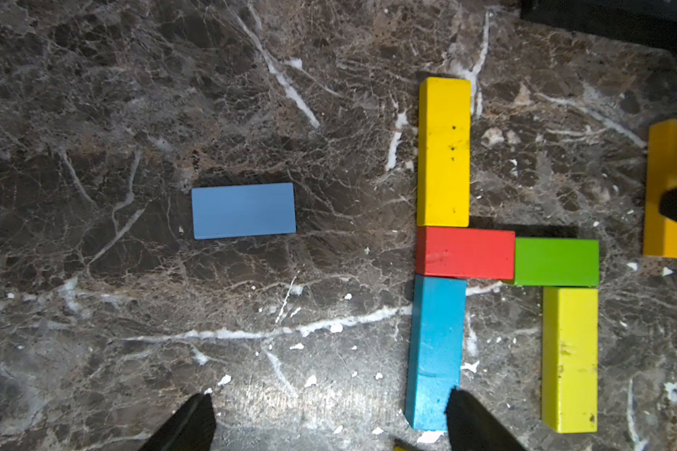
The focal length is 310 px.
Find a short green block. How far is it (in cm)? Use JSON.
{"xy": [553, 261], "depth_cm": 20.0}
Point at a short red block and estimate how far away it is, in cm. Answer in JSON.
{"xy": [462, 253], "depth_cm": 19.4}
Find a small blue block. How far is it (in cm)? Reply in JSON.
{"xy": [252, 210], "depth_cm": 18.5}
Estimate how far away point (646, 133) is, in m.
0.23
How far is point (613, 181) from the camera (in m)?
0.22
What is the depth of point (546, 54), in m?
0.22
